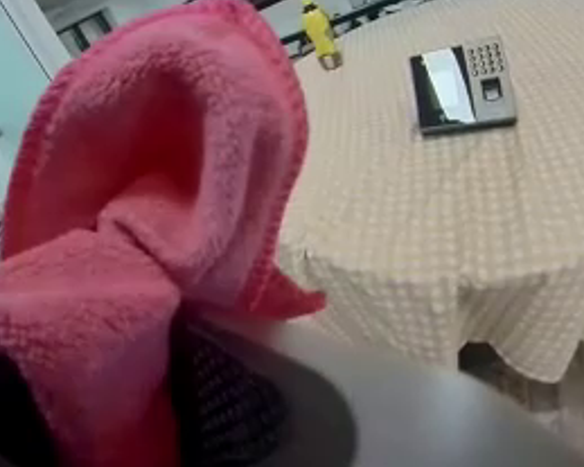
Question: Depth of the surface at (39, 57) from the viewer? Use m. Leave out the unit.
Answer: 1.332

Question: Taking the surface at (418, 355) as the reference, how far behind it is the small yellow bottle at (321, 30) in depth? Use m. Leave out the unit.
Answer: 0.389

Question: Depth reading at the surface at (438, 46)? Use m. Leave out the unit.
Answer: 0.878

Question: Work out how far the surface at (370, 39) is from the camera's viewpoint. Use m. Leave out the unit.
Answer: 1.101

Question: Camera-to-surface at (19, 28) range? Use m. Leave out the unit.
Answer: 1.190

